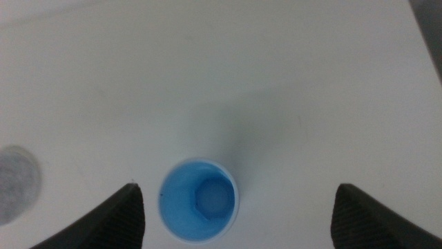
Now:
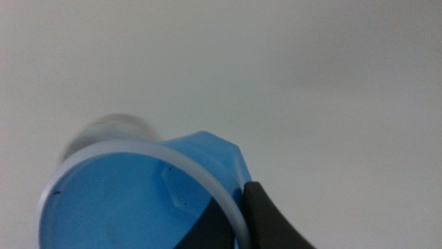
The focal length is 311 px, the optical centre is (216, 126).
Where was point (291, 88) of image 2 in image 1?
[110, 90]
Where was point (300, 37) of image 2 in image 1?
[108, 60]
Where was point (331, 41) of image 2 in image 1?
[125, 56]
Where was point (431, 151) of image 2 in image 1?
[198, 95]
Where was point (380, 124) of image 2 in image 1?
[166, 91]
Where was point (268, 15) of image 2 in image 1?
[87, 55]
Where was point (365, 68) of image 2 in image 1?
[148, 63]
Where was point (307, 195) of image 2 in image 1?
[136, 149]
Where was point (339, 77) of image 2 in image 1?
[135, 74]
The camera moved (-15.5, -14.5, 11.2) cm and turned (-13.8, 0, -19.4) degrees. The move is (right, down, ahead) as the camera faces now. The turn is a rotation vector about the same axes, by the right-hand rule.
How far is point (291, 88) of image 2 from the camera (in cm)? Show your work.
Match in image 1: (110, 90)
Lens distortion: small
Corrected for the turn = (110, 90) rotated by (13.8, 0, 19.4) degrees = (135, -25)
Shift in x = 135 - 291 = -156 px
Pixels from centre = 135 - 216 = -81 px
Depth = (focal length * move right - pixels from centre * move ahead) / shift = (311 * (-15.5) - (-81) * 11.2) / (-156) = (-4820.5 - (-907.2)) / (-156) = -3913.3 / (-156) = 25.1 cm
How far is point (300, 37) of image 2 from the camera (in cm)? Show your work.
Match in image 1: (108, 60)
Lens distortion: small
Corrected for the turn = (108, 60) rotated by (13.8, 0, 19.4) degrees = (141, -60)
Shift in x = 141 - 300 = -159 px
Pixels from centre = 141 - 216 = -75 px
Depth = (focal length * move right - pixels from centre * move ahead) / shift = (311 * (-15.5) - (-75) * 11.2) / (-159) = (-4820.5 - (-840)) / (-159) = -3980.5 / (-159) = 25.0 cm
